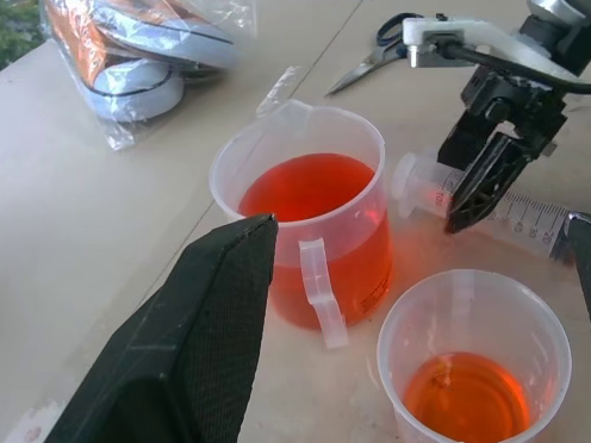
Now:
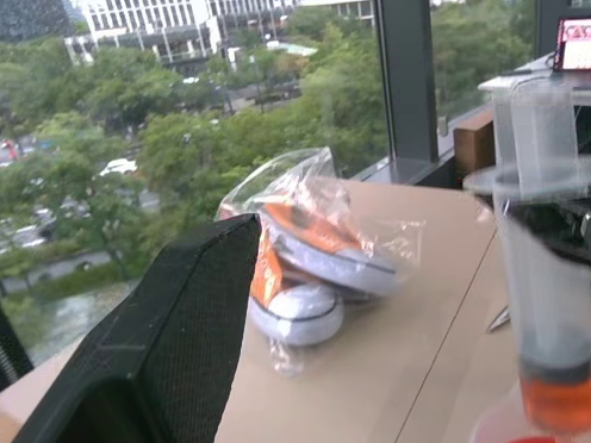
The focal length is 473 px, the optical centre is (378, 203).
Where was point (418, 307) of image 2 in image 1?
[262, 79]
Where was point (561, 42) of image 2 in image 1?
out of view
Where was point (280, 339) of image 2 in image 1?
[110, 117]
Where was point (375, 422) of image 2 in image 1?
[202, 180]
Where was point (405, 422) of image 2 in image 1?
hidden
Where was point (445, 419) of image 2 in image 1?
hidden
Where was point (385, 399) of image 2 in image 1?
[214, 161]
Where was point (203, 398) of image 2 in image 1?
on the gripper
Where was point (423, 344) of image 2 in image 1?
[260, 111]
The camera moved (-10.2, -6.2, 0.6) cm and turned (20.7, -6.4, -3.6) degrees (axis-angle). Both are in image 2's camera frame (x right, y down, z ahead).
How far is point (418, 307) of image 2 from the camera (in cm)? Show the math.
Same point in image 1: (262, 79)
Lens distortion: small
Corrected for the turn = (262, 79) rotated by (-20.7, 6.4, 3.6) degrees = (322, 249)
Shift in x = 322 - 418 = -96 px
Pixels from centre = 322 - 378 = -56 px
Depth = (focal length * move right - pixels from centre * move ahead) / shift = (473 * (-10.2) - (-56) * 0.6) / (-96) = (-4824.6 - (-33.6)) / (-96) = -4791 / (-96) = 49.9 cm
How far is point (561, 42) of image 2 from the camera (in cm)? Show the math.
Same point in image 1: out of view, so can't triangulate
Depth by eye ≈ 156.4 cm
